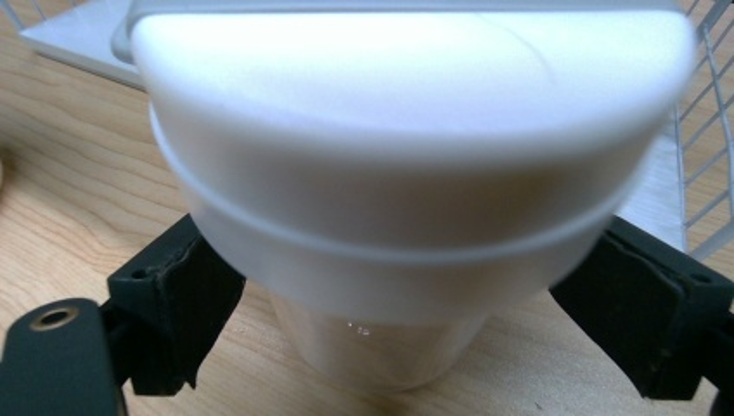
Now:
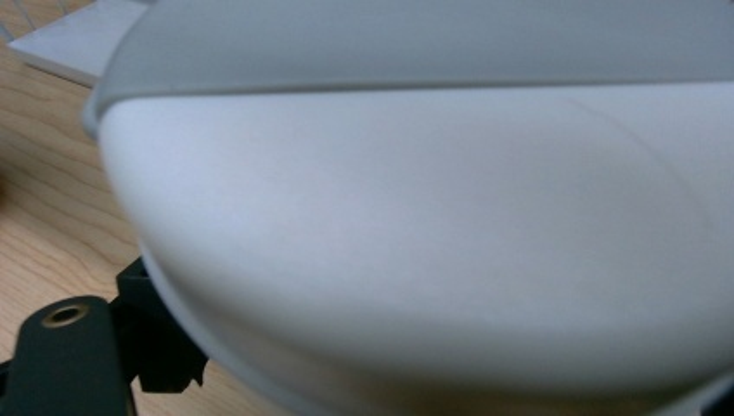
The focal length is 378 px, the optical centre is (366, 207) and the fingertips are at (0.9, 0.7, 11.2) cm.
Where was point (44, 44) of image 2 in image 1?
[53, 33]
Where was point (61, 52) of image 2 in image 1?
[69, 41]
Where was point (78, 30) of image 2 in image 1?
[85, 20]
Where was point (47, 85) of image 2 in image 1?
[56, 72]
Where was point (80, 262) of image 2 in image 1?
[87, 229]
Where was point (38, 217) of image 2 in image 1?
[48, 189]
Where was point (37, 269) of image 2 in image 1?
[46, 235]
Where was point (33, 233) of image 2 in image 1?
[43, 203]
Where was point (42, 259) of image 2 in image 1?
[51, 226]
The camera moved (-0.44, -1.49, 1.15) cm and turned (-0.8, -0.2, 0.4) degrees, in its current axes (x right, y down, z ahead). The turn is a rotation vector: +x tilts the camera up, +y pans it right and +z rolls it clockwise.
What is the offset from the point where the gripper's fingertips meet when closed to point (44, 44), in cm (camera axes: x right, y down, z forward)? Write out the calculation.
Match in image 1: (53, 33)
Lens distortion: small
Corrected for the turn = (53, 33) rotated by (0.8, 0.2, -0.4) degrees = (52, 29)
Parallax in y = 29 - 44 = -15 px
Pixels from centre = 29 - 207 = -178 px
Depth = (focal length × move down - pixels from centre × move ahead) / parallax = (378 × (-1.49) - (-178) × 1.15) / (-15) = (-563.22 - (-204.7)) / (-15) = -358.52 / (-15) = 23.9 cm
Right of the camera ≈ -20.6 cm
Down from the camera ≈ -10.4 cm
From the fingertips = (right, down, depth) - fingertips = (-20.6, -10.4, 23.9) - (0.9, 0.7, 11.2) = (-21.5, -11.1, 12.7) cm
Between the fingers? no
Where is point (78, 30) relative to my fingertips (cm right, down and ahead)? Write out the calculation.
Match in image 1: (85, 20)
Lens distortion: small
Corrected for the turn = (85, 20) rotated by (0.8, 0.2, -0.4) degrees = (84, 16)
Parallax in y = 16 - 30 = -14 px
Pixels from centre = 16 - 207 = -191 px
Depth = (focal length × move down - pixels from centre × move ahead) / parallax = (378 × (-1.49) - (-191) × 1.15) / (-14) = (-563.22 - (-219.65)) / (-14) = -343.57 / (-14) = 24.5 cm
Right of the camera ≈ -18.9 cm
Down from the camera ≈ -11.6 cm
From the fingertips = (right, down, depth) - fingertips = (-18.9, -11.6, 24.5) - (0.9, 0.7, 11.2) = (-19.8, -12.3, 13.3) cm
Between the fingers? no
